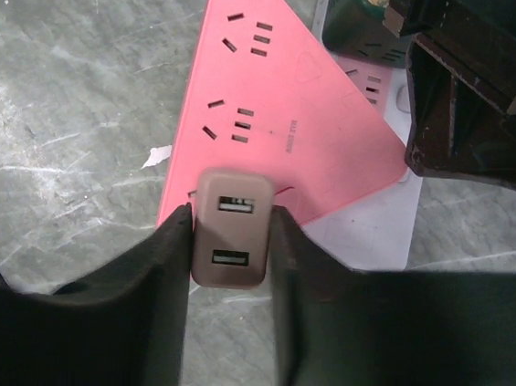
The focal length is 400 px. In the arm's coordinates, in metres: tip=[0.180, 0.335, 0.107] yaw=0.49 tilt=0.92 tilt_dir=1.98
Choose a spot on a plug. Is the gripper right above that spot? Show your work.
Plug: pixel (236, 194)
Where the gripper would land: (234, 214)
Error right in the picture ≈ -0.001 m
Error up in the picture ≈ 0.009 m
Picture right, in the arm's axes = (cos(yaw), sin(yaw)) = (cos(0.49), sin(0.49)) = (0.882, 0.471)
Picture up, in the arm's axes = (-sin(yaw), cos(yaw)) = (-0.471, 0.882)
Move = error right × picture right + error up × picture up = -0.001 × (0.882, 0.471) + 0.009 × (-0.471, 0.882) = (-0.005, 0.007) m
Goal = tip + move = (0.180, 0.335) + (-0.005, 0.007) = (0.175, 0.342) m
Length of the move = √((-0.005)² + 0.007²) = 0.009 m
Lined up (within 0.02 m)? 0.009 < 0.02, so yes
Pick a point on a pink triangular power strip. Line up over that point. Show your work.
Pink triangular power strip: pixel (281, 121)
Where the gripper would land: (234, 214)
Error right in the picture ≈ 0.024 m
Error up in the picture ≈ 0.041 m
Picture right, in the arm's axes = (cos(yaw), sin(yaw)) = (cos(0.49), sin(0.49)) = (0.882, 0.471)
Picture up, in the arm's axes = (-sin(yaw), cos(yaw)) = (-0.471, 0.882)
Move = error right × picture right + error up × picture up = 0.024 × (0.882, 0.471) + 0.041 × (-0.471, 0.882) = (0.002, 0.047) m
Goal = tip + move = (0.180, 0.335) + (0.002, 0.047) = (0.182, 0.382) m
Length of the move = √(0.002² + 0.047²) = 0.047 m
Lined up before the move (within 0.02 m)? 0.047 ≥ 0.02, so no
